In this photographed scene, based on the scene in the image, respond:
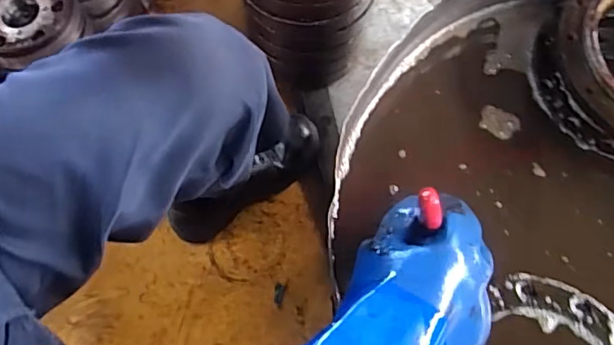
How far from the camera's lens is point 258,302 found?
2.637 feet

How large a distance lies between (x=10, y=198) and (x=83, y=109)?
0.087 metres

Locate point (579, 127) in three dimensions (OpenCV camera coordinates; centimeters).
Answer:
(27.2, -4.5, 52.3)

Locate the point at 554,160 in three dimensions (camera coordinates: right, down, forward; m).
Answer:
(0.242, -0.012, 0.516)

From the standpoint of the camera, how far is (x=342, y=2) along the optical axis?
675 millimetres

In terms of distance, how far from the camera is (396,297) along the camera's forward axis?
1.076ft

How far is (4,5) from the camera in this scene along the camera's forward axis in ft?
2.153

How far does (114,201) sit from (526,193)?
369mm

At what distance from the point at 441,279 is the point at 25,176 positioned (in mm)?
306

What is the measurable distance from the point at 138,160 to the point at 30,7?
0.387 metres

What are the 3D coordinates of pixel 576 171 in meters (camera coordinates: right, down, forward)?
(0.262, -0.001, 0.513)

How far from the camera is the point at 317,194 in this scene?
2.793ft

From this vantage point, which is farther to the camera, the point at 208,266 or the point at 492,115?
the point at 208,266

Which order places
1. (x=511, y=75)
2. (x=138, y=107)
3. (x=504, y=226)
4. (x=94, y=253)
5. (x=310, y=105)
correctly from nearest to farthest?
(x=138, y=107) → (x=94, y=253) → (x=504, y=226) → (x=511, y=75) → (x=310, y=105)

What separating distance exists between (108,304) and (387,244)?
23.03 inches

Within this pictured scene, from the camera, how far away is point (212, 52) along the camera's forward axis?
0.400 meters

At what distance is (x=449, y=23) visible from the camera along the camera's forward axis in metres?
0.565

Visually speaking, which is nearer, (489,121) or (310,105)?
(489,121)

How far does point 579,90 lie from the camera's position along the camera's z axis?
1.610 feet

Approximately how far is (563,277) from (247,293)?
0.467 meters

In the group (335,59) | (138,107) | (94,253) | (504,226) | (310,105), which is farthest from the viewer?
(310,105)

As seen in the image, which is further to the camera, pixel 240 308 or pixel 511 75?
pixel 240 308

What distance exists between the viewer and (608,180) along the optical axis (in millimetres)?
510
